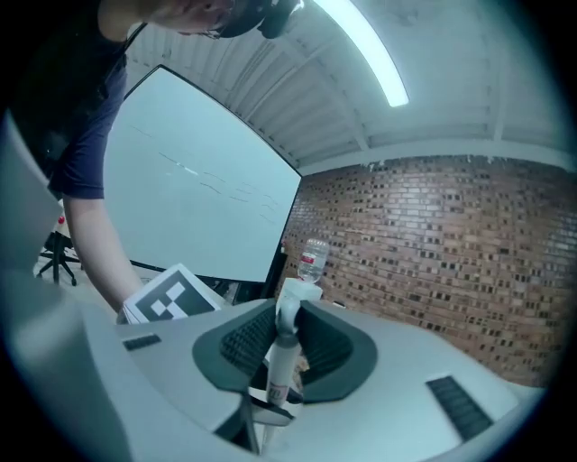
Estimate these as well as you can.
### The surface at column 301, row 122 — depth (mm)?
1750 mm, roughly.

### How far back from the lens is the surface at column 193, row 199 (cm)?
The camera is 56.0 cm from the surface at column 193, row 199.

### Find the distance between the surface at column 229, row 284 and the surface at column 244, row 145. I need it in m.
That's roughly 1.986 m.

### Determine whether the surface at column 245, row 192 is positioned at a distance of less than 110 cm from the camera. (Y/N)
Y

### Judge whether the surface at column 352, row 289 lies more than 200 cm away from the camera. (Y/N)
N

